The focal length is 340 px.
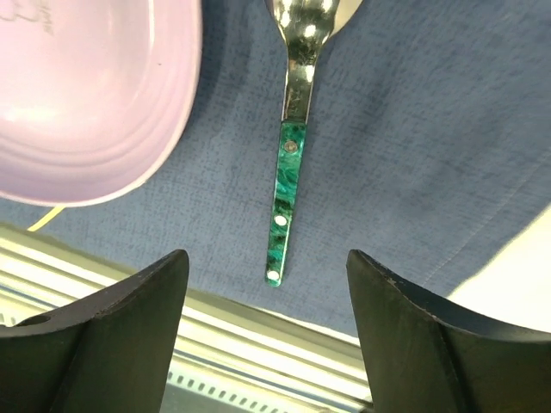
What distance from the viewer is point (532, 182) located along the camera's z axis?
0.16 metres

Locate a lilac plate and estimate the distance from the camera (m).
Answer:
(86,95), 0.167 m

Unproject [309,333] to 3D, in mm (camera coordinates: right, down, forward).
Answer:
(27, 98, 267)

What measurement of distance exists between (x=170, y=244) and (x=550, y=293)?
23.8 cm

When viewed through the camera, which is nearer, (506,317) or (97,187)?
(97,187)

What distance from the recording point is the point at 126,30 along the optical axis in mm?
146

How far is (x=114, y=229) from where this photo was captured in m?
0.22

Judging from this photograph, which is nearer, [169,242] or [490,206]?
[490,206]

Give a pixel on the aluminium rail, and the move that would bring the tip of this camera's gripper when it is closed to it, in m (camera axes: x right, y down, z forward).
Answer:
(258, 344), offset (-0.010, 0.093, 0.132)

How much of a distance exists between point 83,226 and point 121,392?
167 millimetres

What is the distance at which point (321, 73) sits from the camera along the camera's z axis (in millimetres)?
146

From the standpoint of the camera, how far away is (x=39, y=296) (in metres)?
0.29

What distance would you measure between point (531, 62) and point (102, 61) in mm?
183

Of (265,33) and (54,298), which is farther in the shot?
(54,298)

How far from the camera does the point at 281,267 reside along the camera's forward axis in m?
0.21

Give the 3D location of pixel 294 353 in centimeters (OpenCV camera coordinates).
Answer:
(1.6, 12.0, 28.0)

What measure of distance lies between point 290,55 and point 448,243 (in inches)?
5.20

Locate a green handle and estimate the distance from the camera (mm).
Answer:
(287, 189), 178 mm

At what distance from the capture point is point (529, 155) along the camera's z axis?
152 millimetres

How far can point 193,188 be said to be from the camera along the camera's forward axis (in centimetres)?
19.3
